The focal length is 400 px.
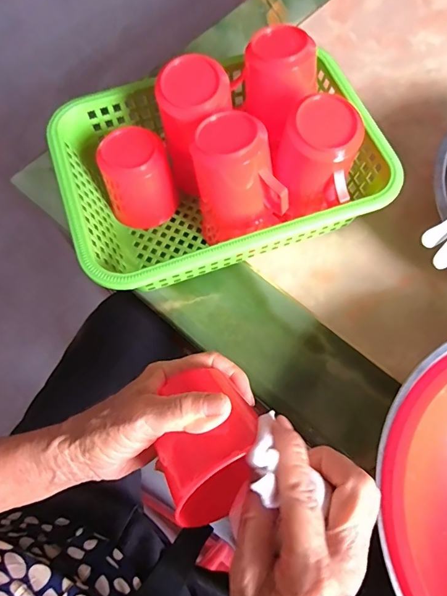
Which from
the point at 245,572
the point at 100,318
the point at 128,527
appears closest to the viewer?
the point at 245,572

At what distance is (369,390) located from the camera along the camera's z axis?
0.363 m

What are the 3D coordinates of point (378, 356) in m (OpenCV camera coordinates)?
(0.150, 0.057, 0.381)

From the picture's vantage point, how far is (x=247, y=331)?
39.2cm

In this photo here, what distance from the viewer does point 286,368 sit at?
1.230 ft

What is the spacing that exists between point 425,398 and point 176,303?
0.242 meters

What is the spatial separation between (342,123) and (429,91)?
279 millimetres

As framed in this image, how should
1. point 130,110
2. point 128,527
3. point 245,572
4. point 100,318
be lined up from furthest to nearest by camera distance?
1. point 100,318
2. point 130,110
3. point 128,527
4. point 245,572

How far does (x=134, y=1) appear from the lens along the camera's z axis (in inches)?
56.00

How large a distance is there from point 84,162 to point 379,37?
434 millimetres

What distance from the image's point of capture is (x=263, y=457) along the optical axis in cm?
21.3

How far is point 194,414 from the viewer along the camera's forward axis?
228mm

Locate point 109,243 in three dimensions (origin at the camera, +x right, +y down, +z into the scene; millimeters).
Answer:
(-111, -52, 400)

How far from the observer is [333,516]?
207mm

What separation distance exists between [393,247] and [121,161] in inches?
11.36

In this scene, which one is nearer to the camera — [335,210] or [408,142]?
[335,210]

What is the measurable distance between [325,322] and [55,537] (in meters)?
0.325

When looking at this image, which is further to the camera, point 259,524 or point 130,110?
point 130,110

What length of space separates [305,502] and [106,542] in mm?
259

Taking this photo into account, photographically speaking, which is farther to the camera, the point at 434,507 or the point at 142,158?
the point at 142,158

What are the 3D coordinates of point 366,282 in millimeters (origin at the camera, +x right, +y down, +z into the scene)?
(148, -16, 412)

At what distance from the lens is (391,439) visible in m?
0.282

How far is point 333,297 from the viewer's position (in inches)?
16.03
